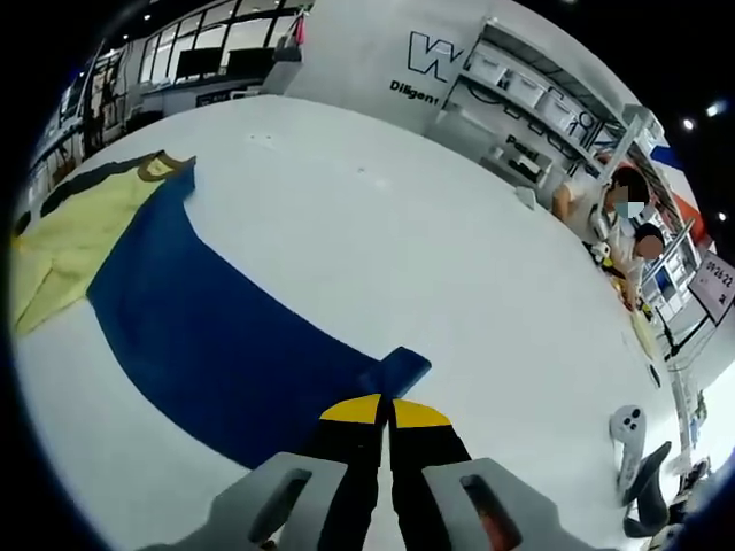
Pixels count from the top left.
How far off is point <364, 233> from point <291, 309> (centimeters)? About 12.0 cm, straight-line.
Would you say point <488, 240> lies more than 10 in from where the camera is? yes
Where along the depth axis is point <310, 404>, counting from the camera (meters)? Somewhere near 0.126 m.
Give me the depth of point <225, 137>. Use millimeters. Looks like 328 mm.
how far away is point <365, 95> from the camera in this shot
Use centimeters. Depth: 192.0 cm.
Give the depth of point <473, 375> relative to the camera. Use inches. The camera is 7.0 in from point <473, 375>.
